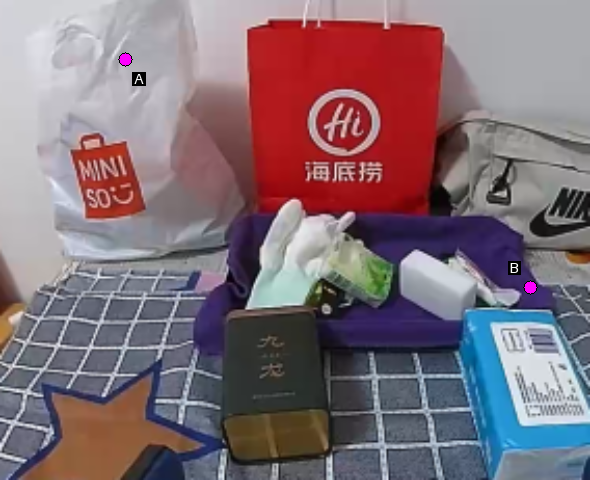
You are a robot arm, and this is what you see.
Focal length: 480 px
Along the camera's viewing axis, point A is 464 millimeters out.
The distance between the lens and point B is 478 millimeters.
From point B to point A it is 499 millimeters.
